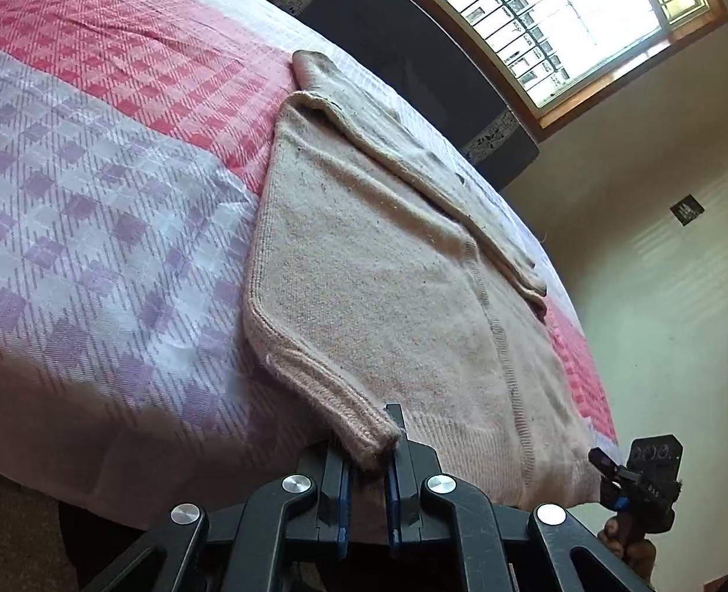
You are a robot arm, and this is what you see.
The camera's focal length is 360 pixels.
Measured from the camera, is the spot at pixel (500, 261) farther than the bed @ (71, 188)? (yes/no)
Yes
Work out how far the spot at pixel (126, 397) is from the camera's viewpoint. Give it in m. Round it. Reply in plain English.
Seen from the camera, the spot at pixel (126, 397) lies at a depth of 0.09 m.
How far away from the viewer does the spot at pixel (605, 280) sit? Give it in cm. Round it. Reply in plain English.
Along the camera's viewing axis, the spot at pixel (605, 280) is 171 cm out.
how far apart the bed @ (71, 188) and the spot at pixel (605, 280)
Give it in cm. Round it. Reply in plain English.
As the crow flies, the bed @ (71, 188) to the spot at pixel (605, 280) is 219 cm.
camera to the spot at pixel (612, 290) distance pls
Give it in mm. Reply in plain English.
The camera is separated from the spot at pixel (612, 290) by 1658 mm.
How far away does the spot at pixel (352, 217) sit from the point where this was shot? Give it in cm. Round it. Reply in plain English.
Relative to the camera, the spot at pixel (352, 217) sits at a depth of 24 cm.
